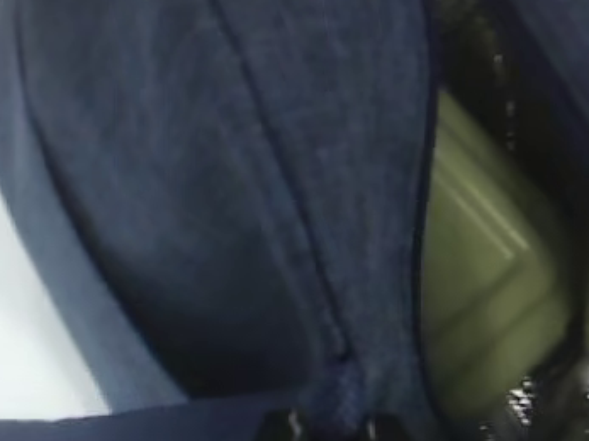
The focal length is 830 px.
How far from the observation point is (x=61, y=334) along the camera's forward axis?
0.857ft

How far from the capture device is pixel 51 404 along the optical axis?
0.829 ft

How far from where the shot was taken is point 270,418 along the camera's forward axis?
4.38 inches

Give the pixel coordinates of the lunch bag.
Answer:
[214, 133]

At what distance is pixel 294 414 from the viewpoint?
111mm
